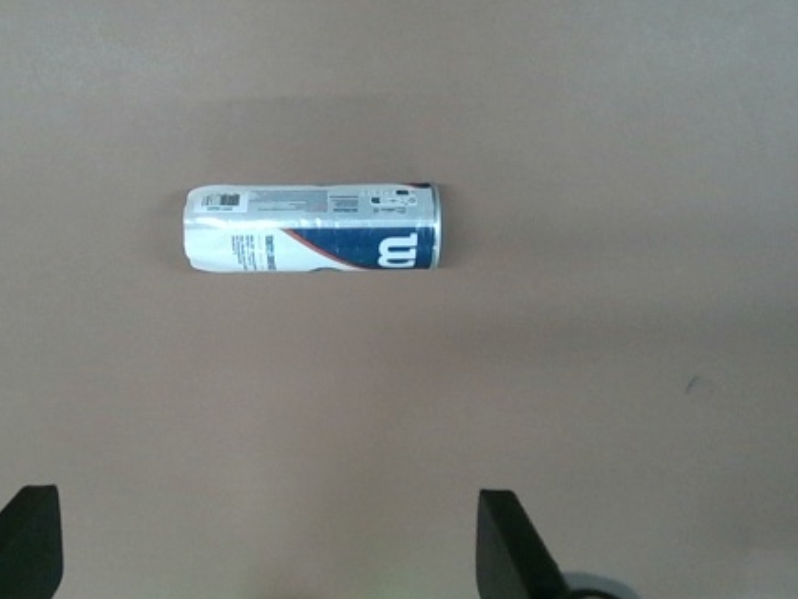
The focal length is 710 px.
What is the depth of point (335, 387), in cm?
68.3
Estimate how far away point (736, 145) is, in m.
0.634
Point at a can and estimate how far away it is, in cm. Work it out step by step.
Pixel: (244, 228)
Edges: (183, 229), (440, 226)
Size in pixels = sqrt((440 - 183)**2 + (229 - 226)**2) = 257 px
Actual size ~ 20.9 cm
Distance = focal length * actual size / size in pixels = 710 * 20.9 / 257 = 57.7 cm
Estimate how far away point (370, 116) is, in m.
0.635
